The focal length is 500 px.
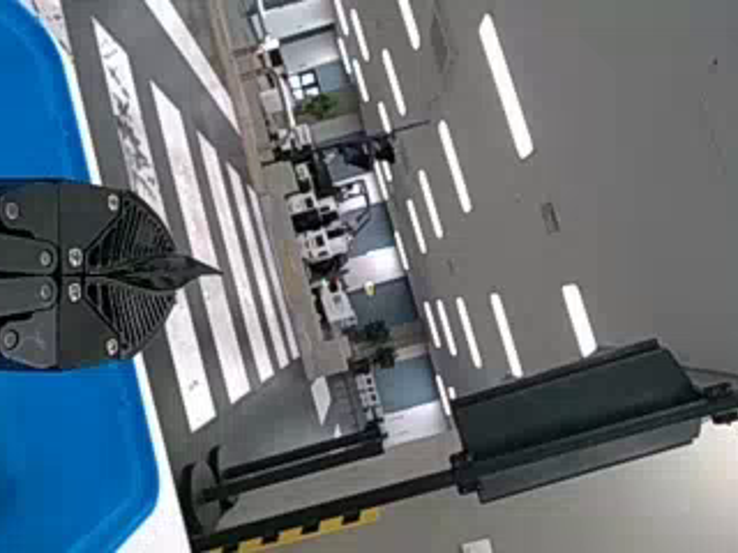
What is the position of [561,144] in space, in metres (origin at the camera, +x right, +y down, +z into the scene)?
(1.353, -0.940, 3.629)

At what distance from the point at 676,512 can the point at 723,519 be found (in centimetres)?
18.2

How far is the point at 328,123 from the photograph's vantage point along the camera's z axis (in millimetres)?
11774

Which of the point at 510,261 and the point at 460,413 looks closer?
the point at 460,413

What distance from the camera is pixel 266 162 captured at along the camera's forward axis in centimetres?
687.4

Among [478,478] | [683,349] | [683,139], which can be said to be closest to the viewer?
[478,478]

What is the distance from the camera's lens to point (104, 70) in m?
2.498

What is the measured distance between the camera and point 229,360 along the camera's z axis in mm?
3256

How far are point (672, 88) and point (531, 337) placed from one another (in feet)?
11.196

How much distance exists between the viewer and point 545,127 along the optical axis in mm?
3787

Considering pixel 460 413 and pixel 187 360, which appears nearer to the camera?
pixel 460 413

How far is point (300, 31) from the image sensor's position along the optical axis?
11.662m

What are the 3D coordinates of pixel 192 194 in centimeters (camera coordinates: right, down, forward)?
(-126.0, -58.4, 346.8)

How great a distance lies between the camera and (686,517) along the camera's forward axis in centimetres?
216.6

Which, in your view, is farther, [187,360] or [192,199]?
[192,199]

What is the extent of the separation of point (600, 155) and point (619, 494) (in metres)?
1.992

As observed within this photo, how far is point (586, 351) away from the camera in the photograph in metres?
4.218

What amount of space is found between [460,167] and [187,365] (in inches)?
181.75

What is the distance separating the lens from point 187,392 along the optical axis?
7.964ft

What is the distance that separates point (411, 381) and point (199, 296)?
976.8 cm

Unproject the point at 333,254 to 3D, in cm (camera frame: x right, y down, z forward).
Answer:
(-69.2, -41.3, 941.5)

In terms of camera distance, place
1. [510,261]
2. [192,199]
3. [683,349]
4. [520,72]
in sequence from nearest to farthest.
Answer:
[683,349], [192,199], [520,72], [510,261]

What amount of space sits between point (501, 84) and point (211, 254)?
280.8 centimetres
